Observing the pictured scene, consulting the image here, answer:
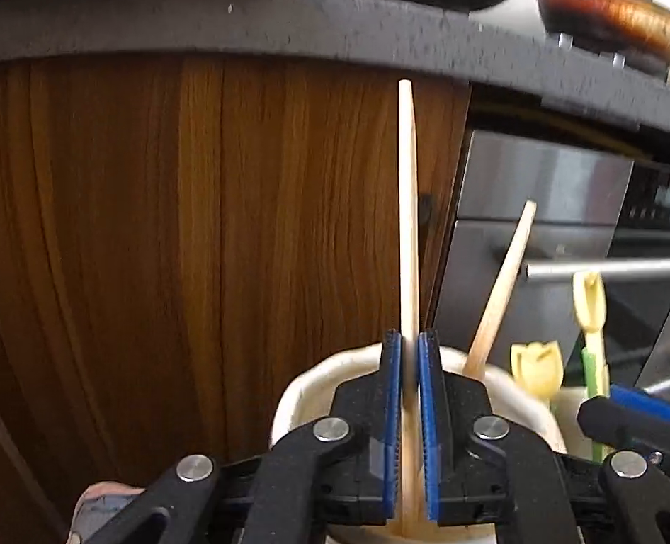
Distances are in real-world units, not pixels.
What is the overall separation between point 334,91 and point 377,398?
247 millimetres

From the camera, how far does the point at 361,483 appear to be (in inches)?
2.82

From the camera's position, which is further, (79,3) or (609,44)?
(609,44)

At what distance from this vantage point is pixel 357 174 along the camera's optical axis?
1.041 feet

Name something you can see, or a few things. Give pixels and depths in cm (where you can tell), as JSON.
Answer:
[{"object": "pale wooden chopstick", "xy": [408, 200]}, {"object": "cream ceramic jar", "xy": [298, 398], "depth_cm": 12.6}]

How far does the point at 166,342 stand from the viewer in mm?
354

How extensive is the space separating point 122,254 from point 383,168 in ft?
0.700

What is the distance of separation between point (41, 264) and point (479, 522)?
35.9 cm

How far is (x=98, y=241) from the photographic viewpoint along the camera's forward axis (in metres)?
0.302

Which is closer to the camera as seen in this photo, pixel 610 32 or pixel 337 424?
pixel 337 424

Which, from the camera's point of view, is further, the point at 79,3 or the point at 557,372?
the point at 79,3

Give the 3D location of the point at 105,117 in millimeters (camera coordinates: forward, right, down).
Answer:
(263, -166, -102)

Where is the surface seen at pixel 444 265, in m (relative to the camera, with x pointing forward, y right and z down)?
(0.368, 0.094, -0.005)

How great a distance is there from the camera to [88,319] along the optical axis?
0.330m

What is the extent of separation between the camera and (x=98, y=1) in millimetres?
203

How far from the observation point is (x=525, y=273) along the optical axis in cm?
33.9

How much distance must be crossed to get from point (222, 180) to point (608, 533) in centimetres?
29.8

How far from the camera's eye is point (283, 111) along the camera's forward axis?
0.287 metres
